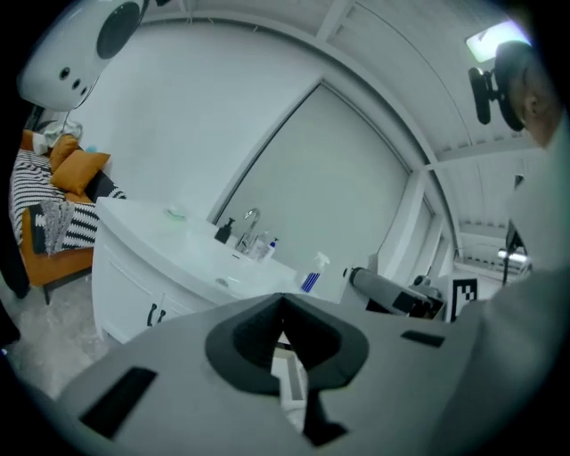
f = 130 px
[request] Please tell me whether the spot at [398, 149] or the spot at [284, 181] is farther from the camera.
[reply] The spot at [398, 149]
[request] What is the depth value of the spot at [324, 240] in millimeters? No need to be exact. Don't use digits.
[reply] One thousand one hundred forty-seven millimetres
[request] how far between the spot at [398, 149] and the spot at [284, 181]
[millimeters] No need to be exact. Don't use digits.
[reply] One thousand five hundred fifty-eight millimetres
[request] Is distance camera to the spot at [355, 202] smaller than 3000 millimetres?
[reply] Yes
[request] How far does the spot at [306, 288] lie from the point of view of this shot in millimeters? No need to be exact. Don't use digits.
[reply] Seven hundred twenty millimetres
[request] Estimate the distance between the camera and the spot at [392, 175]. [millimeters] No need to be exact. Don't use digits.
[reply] One thousand two hundred eighty-eight millimetres
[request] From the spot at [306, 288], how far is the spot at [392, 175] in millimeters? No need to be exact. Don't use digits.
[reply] One thousand six hundred twenty-six millimetres
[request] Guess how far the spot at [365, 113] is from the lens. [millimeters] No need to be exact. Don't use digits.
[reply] One thousand eighty-nine millimetres
